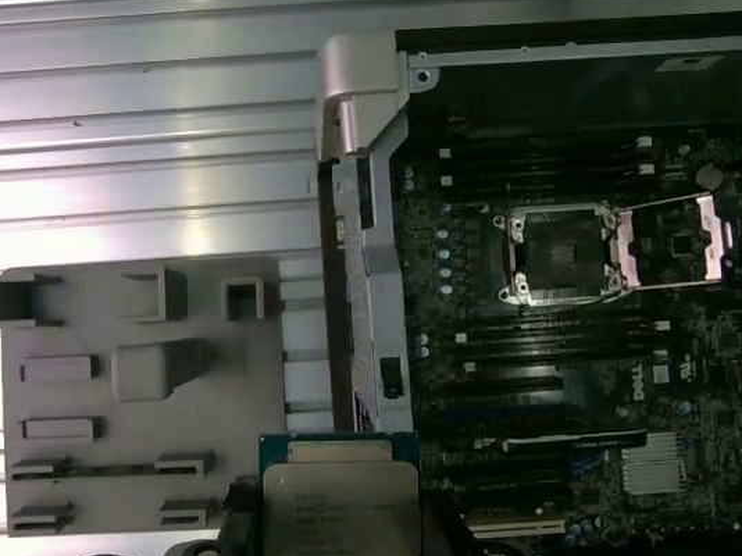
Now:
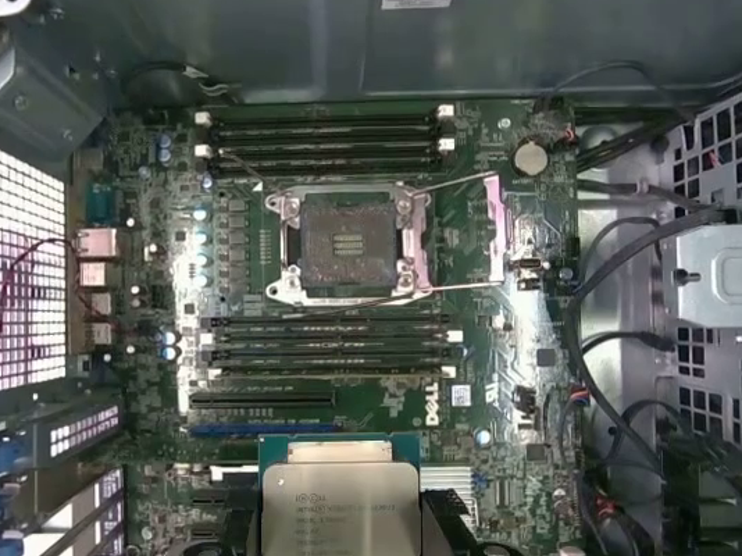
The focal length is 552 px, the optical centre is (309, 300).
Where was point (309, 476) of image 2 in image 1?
moved
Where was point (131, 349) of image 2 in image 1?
hidden
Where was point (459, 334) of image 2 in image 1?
[666, 323]
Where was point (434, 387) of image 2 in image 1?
[638, 368]
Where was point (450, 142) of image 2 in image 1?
[651, 167]
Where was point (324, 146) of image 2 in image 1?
[538, 173]
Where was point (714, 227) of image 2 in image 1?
out of view
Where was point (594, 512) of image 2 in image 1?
out of view
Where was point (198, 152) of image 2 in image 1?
[443, 182]
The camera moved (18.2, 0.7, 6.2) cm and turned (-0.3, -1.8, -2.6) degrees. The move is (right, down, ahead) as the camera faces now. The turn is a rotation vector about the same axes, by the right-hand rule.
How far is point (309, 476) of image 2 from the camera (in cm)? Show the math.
In image 1: it moved, so can't triangulate
Depth by eye ≈ 14.6 cm
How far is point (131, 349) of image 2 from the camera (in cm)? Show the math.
In image 1: hidden, so can't triangulate
Depth by eye ≈ 33.8 cm
